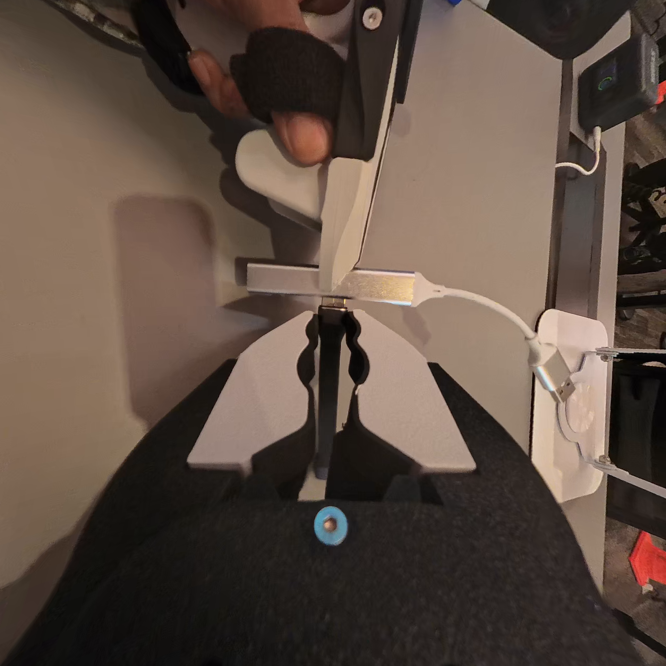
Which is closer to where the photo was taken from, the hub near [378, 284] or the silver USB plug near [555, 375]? the hub
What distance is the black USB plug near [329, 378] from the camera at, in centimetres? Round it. roughly 14 cm
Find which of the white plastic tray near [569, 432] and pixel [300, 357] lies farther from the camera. the white plastic tray near [569, 432]
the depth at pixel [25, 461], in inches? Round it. roughly 5 in
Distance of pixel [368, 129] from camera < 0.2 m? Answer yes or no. yes
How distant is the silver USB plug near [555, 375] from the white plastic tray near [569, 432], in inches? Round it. roughly 10 in
